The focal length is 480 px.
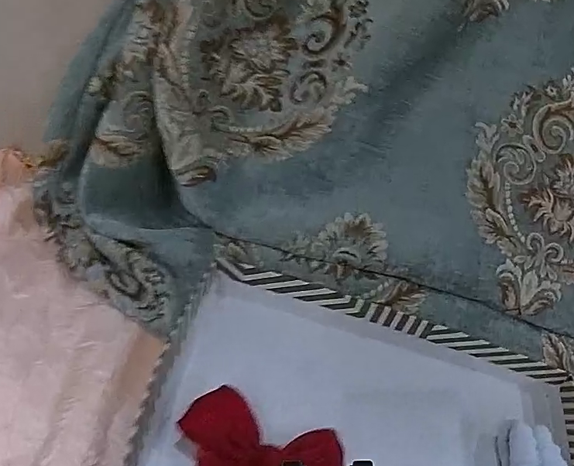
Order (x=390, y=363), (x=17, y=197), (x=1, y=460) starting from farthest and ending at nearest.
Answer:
(x=17, y=197) → (x=390, y=363) → (x=1, y=460)

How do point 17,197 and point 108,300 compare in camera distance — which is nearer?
point 108,300

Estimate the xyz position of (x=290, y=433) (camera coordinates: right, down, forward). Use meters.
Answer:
(0.001, 0.131, 0.294)

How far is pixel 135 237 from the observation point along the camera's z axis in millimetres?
381

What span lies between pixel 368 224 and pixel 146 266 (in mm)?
185

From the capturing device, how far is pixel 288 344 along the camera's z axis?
351 mm

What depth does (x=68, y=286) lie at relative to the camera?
14.21 inches

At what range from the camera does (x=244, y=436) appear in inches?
10.43

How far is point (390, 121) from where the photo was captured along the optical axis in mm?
378

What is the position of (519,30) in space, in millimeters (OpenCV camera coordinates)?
(191, -189, 355)

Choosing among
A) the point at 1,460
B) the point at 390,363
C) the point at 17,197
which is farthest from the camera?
the point at 17,197

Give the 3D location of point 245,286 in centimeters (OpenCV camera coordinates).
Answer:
(-3.2, 4.2, 37.1)

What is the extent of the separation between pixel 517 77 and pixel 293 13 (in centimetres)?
19.4

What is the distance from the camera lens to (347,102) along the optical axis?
35.6 centimetres

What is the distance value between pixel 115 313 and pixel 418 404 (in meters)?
0.25

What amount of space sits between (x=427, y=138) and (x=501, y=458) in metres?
0.27

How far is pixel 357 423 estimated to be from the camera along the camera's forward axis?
31.2 centimetres

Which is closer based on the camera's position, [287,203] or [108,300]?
[108,300]

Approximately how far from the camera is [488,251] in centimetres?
38.8

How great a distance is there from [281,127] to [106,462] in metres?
0.28

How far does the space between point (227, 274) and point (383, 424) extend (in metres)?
0.16

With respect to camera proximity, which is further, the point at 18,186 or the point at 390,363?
the point at 18,186

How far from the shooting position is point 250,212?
402mm
